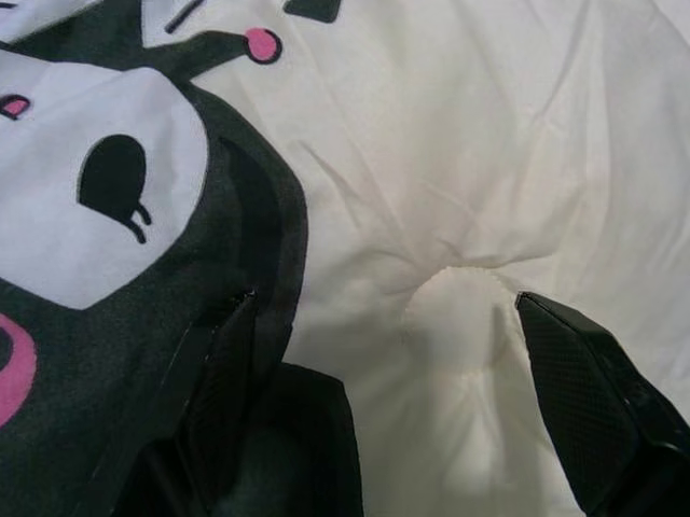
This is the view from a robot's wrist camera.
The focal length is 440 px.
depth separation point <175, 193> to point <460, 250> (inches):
1.0
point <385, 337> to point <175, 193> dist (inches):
2.6
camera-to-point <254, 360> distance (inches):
4.2
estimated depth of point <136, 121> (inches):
4.3
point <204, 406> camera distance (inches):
2.9
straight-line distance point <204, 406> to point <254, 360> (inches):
1.4
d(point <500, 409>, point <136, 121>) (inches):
5.0
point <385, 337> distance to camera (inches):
4.8
